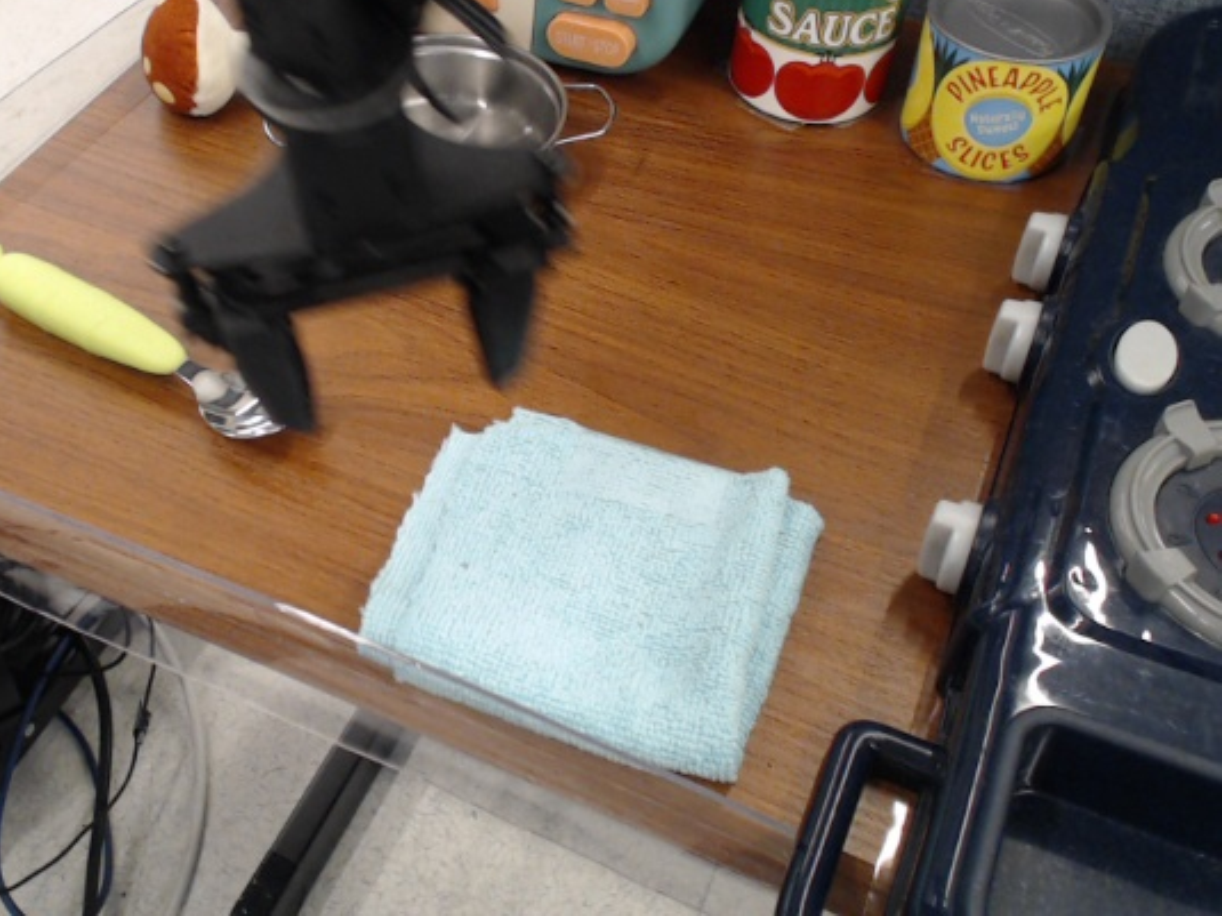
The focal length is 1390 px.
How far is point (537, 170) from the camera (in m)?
0.334
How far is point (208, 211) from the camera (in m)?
0.333
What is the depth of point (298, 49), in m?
0.281
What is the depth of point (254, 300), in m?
0.334
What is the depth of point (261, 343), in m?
0.337
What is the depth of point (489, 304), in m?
0.348
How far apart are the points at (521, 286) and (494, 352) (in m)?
0.026
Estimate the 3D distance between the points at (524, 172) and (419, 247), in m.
0.033
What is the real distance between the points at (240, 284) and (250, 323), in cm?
1.0
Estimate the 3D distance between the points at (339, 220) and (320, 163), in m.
0.018
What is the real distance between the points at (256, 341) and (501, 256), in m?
0.063
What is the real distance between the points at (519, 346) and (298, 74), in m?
0.106
